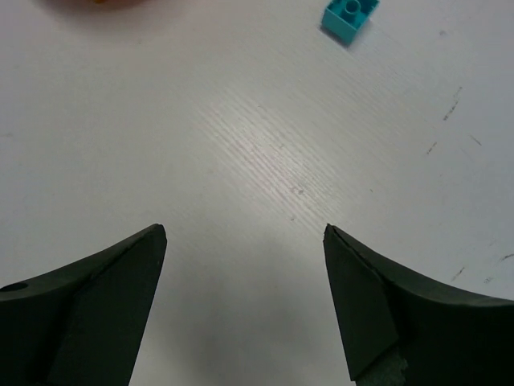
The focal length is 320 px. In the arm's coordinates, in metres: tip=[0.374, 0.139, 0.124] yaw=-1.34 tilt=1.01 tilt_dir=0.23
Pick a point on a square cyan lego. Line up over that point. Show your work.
Square cyan lego: pixel (345, 16)
Where the gripper would land: (248, 234)
Offset right in the picture ≈ 0.076 m
Offset up in the picture ≈ 0.174 m
Picture right, in the arm's axes = (cos(yaw), sin(yaw)) = (cos(-1.34), sin(-1.34)) = (0.229, -0.973)
Picture up, in the arm's axes = (-sin(yaw), cos(yaw)) = (0.973, 0.229)
Move = offset right × picture right + offset up × picture up = 0.076 × (0.229, -0.973) + 0.174 × (0.973, 0.229) = (0.187, -0.034) m
Goal = tip + move = (0.374, 0.139) + (0.187, -0.034) = (0.561, 0.105) m
Distance to move = √(0.187² + (-0.034)²) = 0.190 m
Lined up before the move (within 0.02 m)? 0.190 ≥ 0.02, so no
